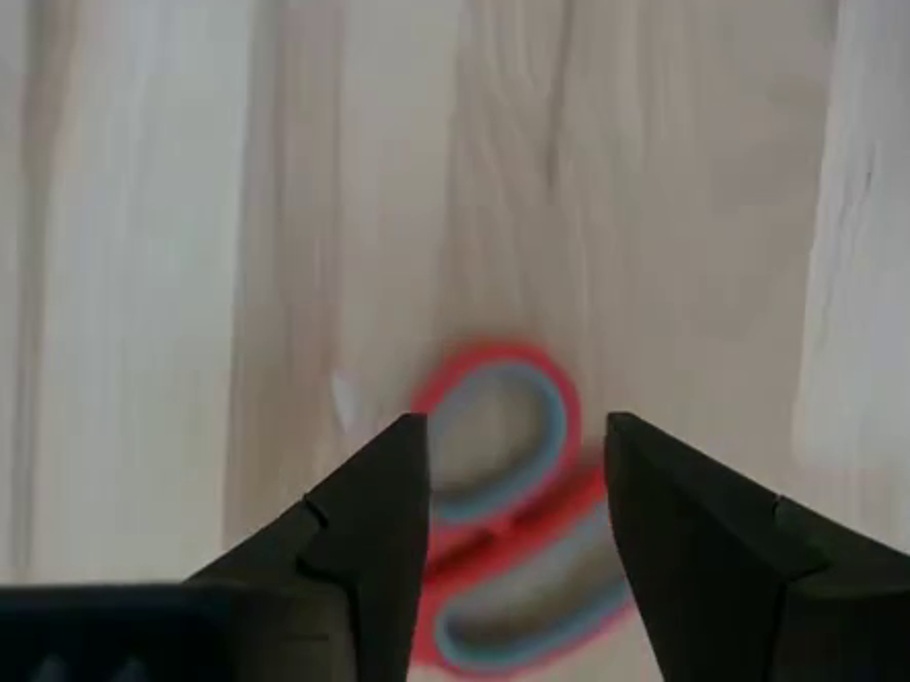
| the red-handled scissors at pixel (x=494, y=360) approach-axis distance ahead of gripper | 51 mm |
